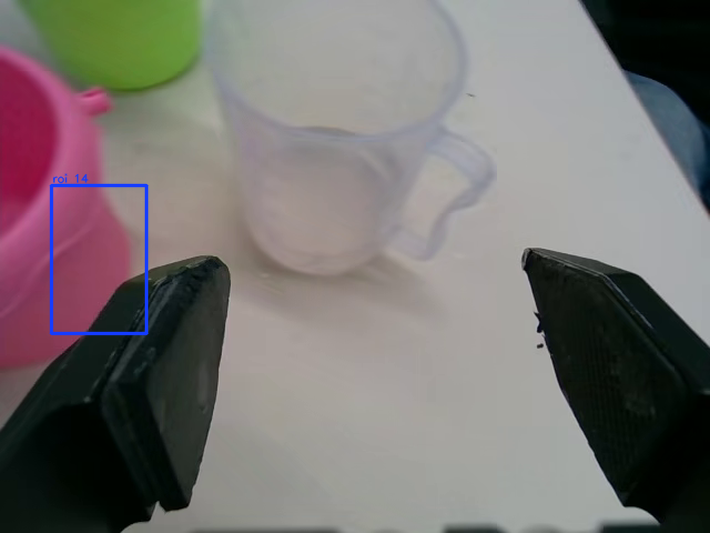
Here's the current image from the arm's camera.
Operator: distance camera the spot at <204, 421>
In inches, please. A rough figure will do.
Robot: Its depth is about 3 inches.
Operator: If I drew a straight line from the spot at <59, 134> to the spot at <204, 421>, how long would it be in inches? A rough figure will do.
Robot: It comes to 4 inches.
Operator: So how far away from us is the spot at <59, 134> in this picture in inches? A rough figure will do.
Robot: The spot at <59, 134> sits about 5 inches away.
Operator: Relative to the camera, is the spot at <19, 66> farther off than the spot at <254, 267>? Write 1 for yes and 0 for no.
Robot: 0
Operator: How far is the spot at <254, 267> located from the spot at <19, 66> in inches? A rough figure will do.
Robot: It's about 4 inches.
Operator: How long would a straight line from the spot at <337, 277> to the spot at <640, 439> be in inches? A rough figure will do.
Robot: Just about 6 inches.
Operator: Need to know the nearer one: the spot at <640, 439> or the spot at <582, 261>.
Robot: I'd say the spot at <640, 439>.
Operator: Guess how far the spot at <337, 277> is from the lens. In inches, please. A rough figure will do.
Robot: 8 inches.
